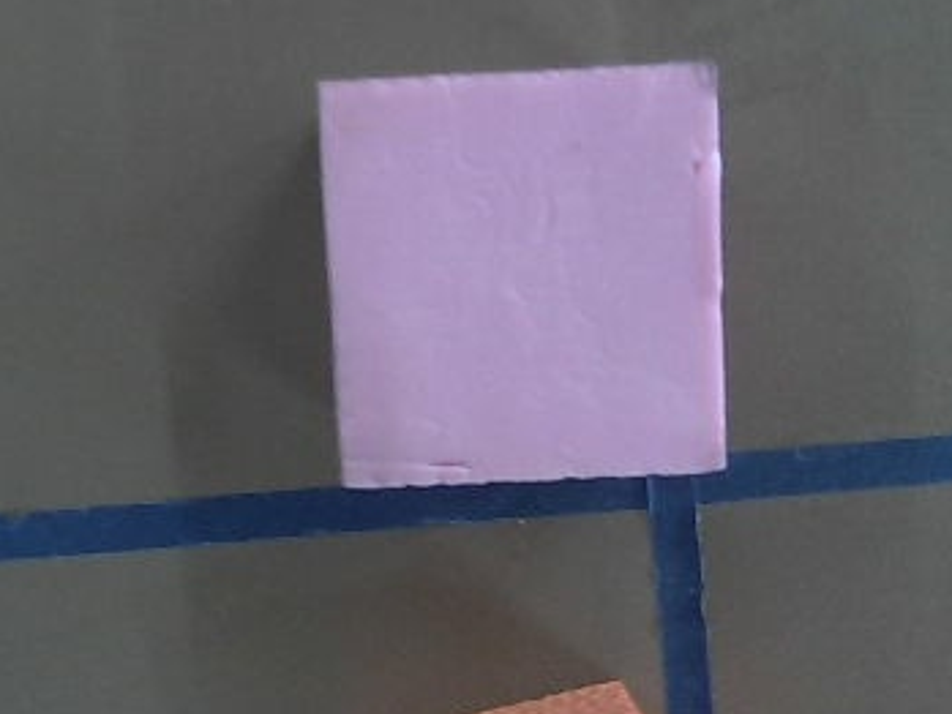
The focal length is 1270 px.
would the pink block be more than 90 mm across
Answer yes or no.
no

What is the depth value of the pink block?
197 mm

